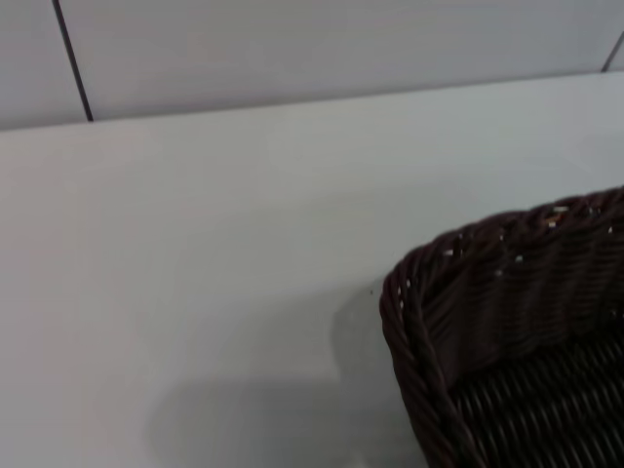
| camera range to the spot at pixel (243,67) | 488 millimetres |
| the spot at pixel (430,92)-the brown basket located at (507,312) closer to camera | the brown basket located at (507,312) |
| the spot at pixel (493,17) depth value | 509 millimetres |
